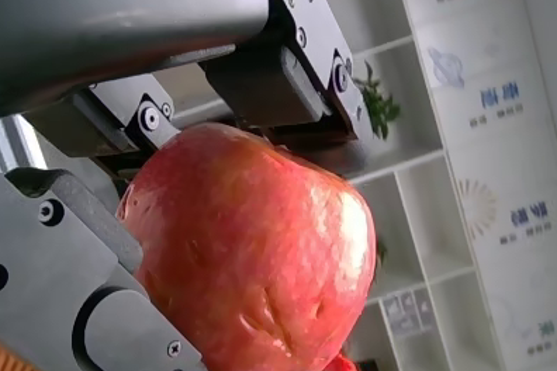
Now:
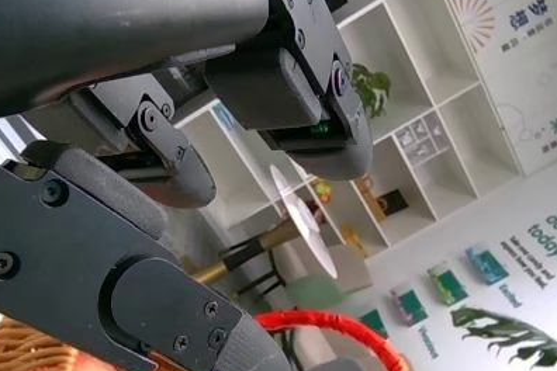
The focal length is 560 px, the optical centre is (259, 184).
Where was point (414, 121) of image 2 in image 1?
[403, 292]
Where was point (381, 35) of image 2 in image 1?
[386, 203]
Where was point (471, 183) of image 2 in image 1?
[451, 369]
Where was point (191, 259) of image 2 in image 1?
out of view
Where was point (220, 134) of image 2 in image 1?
hidden
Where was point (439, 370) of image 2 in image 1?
out of view
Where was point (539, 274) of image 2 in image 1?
out of view
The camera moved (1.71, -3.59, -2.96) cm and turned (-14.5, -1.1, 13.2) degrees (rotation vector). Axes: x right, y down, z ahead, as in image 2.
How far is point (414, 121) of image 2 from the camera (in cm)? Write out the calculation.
In image 1: (403, 292)
Lens distortion: small
With the camera's turn undone = (403, 292) rotated by (14.5, 1.1, -13.2) degrees = (418, 114)
Parallax in y = 114 - 121 = -7 px, too small to triangulate
Estimated depth: about 360.7 cm
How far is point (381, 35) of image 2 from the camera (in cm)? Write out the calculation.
In image 1: (386, 203)
Lens distortion: small
With the camera's turn undone = (386, 203) rotated by (14.5, 1.1, -13.2) degrees = (386, 28)
Parallax in y = 28 - 35 = -7 px, too small to triangulate
Estimated depth: about 347.6 cm
